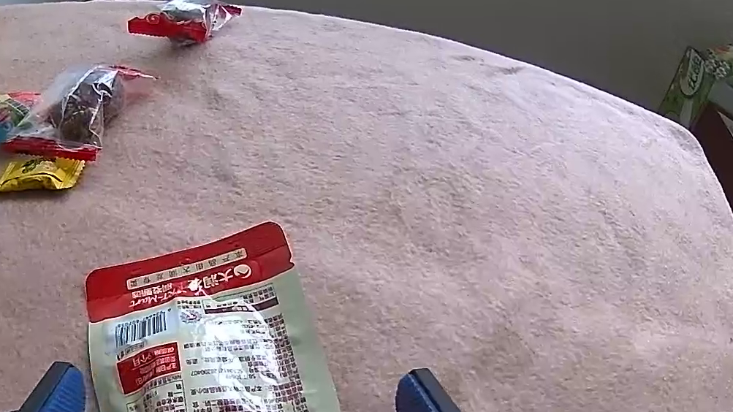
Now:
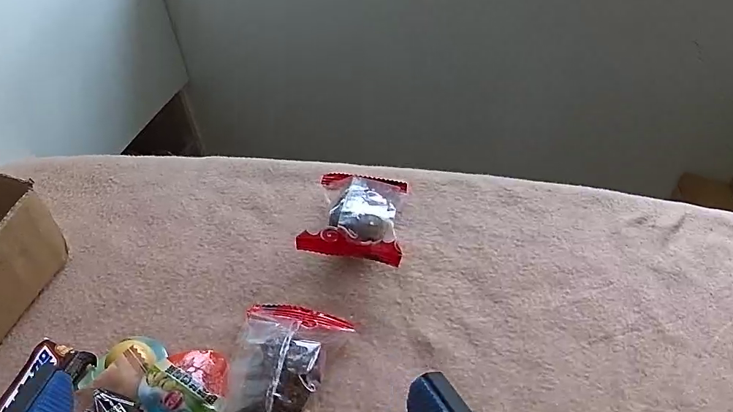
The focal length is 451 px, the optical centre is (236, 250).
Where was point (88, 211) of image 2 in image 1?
out of view
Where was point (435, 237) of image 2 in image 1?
[253, 40]
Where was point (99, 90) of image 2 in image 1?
out of view
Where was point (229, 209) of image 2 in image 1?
[95, 26]
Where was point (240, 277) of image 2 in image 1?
[86, 60]
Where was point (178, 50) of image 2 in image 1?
out of view
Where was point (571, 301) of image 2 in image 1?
[367, 87]
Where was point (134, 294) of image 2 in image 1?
[3, 76]
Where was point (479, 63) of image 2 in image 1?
out of view
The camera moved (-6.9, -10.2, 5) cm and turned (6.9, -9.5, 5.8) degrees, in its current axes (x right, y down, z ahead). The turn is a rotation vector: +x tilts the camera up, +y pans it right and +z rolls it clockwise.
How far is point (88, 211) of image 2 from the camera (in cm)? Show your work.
Same point in image 1: out of view, so can't triangulate
Depth ~ 34.5 cm
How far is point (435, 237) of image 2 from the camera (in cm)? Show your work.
Same point in image 1: (253, 40)
Lens distortion: too large to triangulate
Depth ~ 24.3 cm
